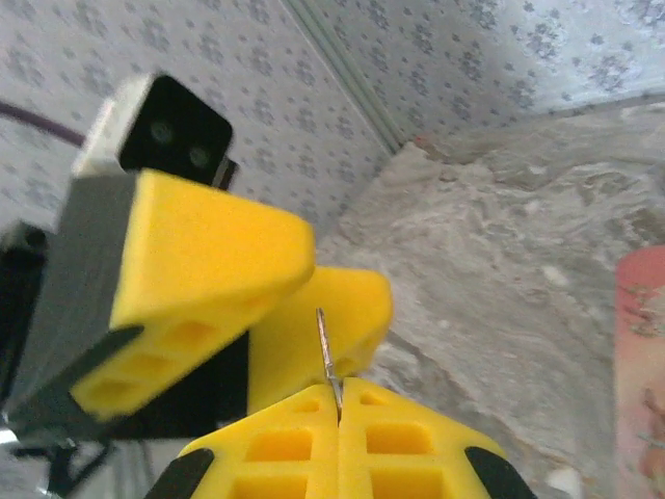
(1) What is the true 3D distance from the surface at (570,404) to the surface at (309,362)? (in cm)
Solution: roughly 25.2 cm
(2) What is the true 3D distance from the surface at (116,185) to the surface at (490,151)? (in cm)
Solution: roughly 58.9 cm
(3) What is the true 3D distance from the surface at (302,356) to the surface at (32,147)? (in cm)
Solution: roughly 62.3 cm
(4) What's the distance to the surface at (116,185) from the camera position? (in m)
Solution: roughly 0.091 m
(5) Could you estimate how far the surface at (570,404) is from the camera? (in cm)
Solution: roughly 28.8 cm
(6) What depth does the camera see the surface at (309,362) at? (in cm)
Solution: roughly 12.6 cm
